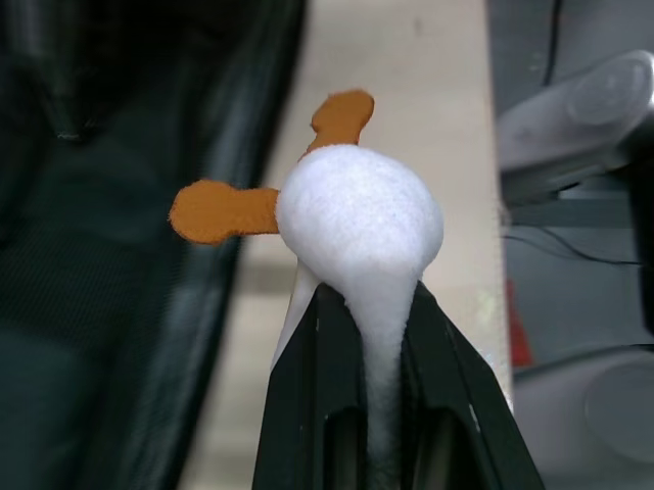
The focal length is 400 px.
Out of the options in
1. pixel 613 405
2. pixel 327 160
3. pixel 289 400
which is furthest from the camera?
pixel 613 405

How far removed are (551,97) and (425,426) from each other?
14.69 inches

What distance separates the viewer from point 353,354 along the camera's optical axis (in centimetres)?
6.4

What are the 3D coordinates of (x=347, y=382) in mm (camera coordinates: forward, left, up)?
(61, -3, -21)

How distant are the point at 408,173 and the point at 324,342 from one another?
0.043 meters

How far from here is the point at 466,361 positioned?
0.214 feet

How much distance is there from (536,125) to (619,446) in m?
0.255

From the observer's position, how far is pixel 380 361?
0.067 meters

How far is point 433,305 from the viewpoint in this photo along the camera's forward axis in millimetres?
73

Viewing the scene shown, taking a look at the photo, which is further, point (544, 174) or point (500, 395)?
point (544, 174)

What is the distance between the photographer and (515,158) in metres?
0.372

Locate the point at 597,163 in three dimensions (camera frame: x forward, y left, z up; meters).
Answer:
(0.320, -0.218, 0.065)

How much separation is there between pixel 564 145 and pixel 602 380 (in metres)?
0.187

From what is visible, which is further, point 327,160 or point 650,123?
point 650,123

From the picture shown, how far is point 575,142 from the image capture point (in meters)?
0.323

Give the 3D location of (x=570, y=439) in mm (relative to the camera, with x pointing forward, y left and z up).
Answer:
(282, -174, -139)

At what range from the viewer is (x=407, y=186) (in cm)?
8.2

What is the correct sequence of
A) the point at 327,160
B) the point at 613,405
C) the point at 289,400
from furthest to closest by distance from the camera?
the point at 613,405, the point at 327,160, the point at 289,400

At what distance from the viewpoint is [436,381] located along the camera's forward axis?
0.061 meters

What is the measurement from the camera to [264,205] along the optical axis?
98 mm

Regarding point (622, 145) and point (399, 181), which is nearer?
point (399, 181)

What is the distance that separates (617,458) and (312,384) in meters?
0.295
